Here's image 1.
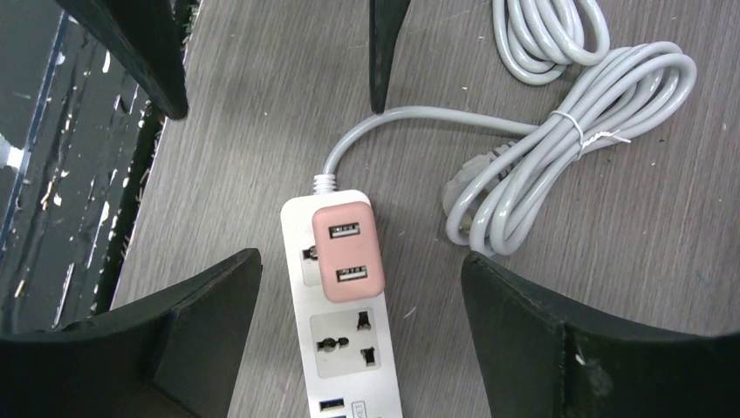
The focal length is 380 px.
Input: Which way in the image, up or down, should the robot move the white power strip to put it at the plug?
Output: Up.
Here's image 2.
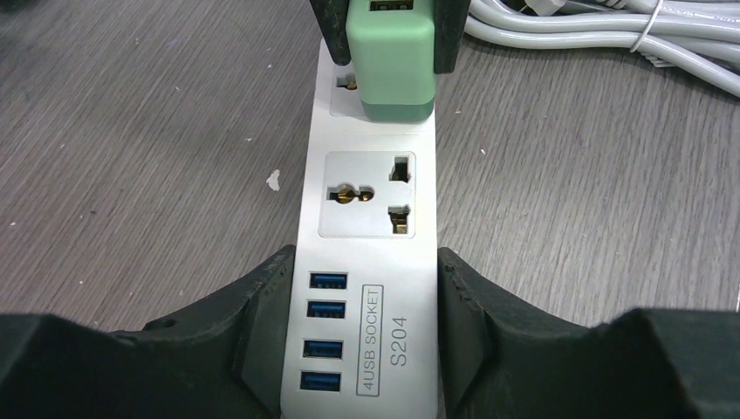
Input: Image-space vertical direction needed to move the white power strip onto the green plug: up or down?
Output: Up.
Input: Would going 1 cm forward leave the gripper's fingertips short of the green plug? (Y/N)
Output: Y.
